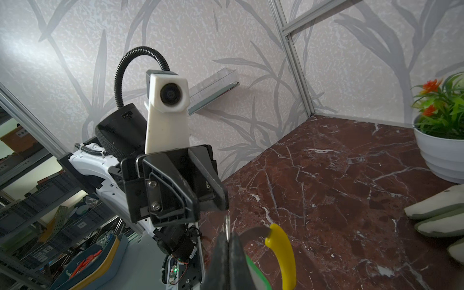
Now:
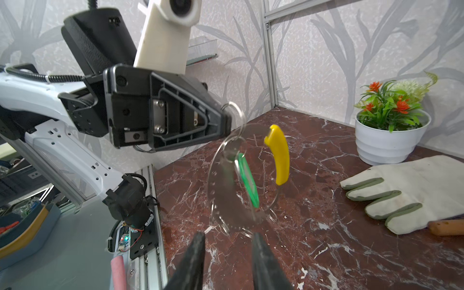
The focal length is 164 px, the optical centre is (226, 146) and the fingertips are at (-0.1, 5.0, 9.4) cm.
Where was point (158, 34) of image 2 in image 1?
[159, 123]
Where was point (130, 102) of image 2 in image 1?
[139, 184]
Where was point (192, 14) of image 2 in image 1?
[182, 101]
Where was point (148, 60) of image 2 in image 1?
[155, 143]
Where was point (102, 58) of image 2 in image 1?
[121, 150]
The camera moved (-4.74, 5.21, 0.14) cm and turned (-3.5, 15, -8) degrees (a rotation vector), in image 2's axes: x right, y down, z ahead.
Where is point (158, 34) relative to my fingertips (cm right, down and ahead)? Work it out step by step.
Match in image 1: (159, 123)
Lens distortion: small, but non-square pixels can throw off triangulation
Estimated depth ≈ 14.5 cm
Right of the camera ≈ -6.0 cm
Down from the camera ≈ -9.3 cm
Offset = (right, down, depth) - fingertips = (-6.0, -9.3, 14.5) - (-0.1, 5.0, 9.4) = (-5.9, -14.3, 5.1) cm
Between the fingers? no
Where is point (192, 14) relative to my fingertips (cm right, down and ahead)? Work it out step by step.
Match in image 1: (182, 101)
Lens distortion: small
With the camera's turn undone = (182, 101) rotated by (3.5, -15, 8) degrees = (139, 75)
Parallax in y = 75 - 14 = 61 px
Pixels from centre = 75 - 146 = -71 px
Depth = (focal length × move down - pixels from centre × move ahead) / parallax = (164 × 5.21 - (-71) × 0.14) / 61 = (854.44 - (-9.94)) / 61 = 864.38 / 61 = 14.2 cm
Right of the camera ≈ -2.9 cm
Down from the camera ≈ -10.8 cm
Offset = (right, down, depth) - fingertips = (-2.9, -10.8, 14.2) - (-0.1, 5.0, 9.4) = (-2.8, -15.8, 4.8) cm
Between the fingers? no
